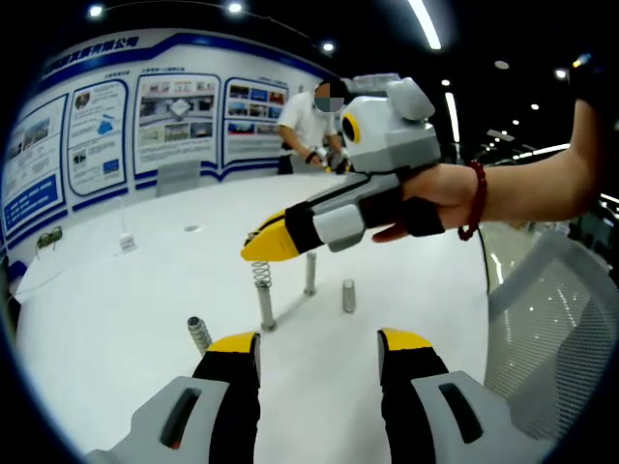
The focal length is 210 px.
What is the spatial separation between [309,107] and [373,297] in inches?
59.30

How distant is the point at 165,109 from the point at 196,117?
1.241 ft

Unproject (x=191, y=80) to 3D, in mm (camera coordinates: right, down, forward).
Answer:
(-1272, -1621, 1365)

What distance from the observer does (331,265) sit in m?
0.33

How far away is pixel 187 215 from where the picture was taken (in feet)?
1.78

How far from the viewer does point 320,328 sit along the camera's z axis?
20.9 centimetres

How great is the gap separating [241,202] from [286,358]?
599mm

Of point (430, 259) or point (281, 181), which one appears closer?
point (430, 259)

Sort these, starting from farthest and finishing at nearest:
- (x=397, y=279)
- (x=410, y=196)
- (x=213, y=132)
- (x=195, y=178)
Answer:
(x=213, y=132) > (x=195, y=178) > (x=397, y=279) > (x=410, y=196)

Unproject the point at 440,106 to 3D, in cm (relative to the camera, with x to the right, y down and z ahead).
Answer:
(289.8, -299.7, 334.5)

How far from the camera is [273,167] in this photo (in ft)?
8.80

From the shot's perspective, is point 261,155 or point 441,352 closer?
point 441,352

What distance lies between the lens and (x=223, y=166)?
2115mm

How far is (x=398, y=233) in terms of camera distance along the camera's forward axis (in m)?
0.18

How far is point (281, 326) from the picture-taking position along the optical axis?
0.21m

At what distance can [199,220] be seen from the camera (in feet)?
1.62

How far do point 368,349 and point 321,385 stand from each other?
63 millimetres
